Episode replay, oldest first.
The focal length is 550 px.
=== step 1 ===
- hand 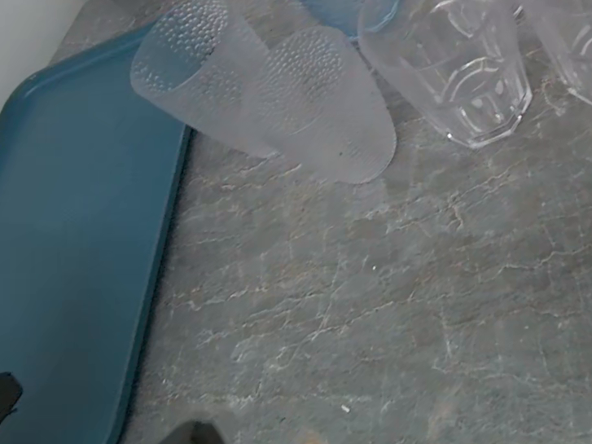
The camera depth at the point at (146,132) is 21 inches.
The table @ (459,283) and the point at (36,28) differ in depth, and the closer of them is the table @ (459,283).
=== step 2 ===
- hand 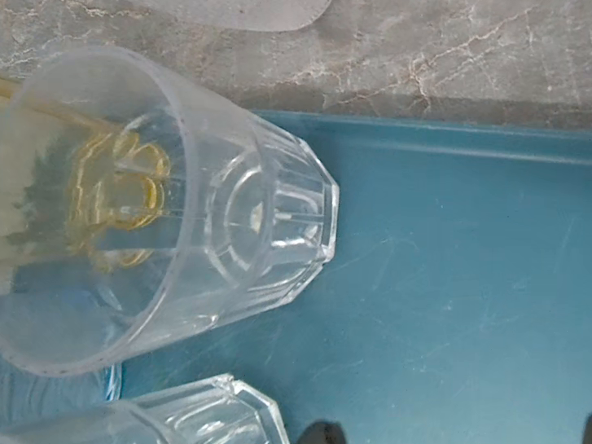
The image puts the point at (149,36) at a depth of 12 inches.
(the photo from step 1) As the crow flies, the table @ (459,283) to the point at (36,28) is 26 inches.
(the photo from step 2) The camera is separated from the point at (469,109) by 8 inches.
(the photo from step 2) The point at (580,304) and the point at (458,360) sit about 2 inches from each other.
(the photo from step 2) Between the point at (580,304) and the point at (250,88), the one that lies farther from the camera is the point at (250,88).
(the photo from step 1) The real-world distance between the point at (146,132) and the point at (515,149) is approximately 14 inches.
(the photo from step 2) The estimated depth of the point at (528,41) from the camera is 7 inches.
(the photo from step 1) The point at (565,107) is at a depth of 11 inches.
